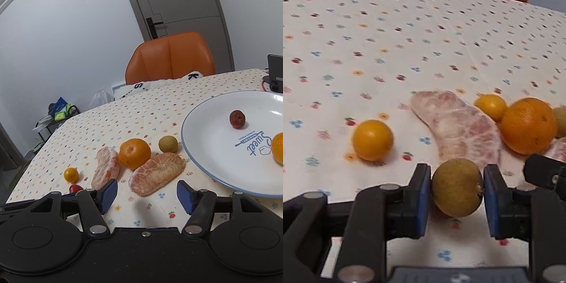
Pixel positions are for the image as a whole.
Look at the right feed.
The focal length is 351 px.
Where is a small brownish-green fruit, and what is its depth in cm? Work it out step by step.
Position in the image: (457, 188)
Edge pixels: (455, 158), (458, 218)
Span in pixels = √((458 - 455)² + (218 - 158)²) = 60 px
Physical span ≈ 2.6 cm
Distance from the camera = focal length · physical span / span in pixels = 351 · 2.6 / 60 = 15.2 cm
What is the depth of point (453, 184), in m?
0.14
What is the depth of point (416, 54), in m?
0.33
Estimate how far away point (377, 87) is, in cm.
26.8
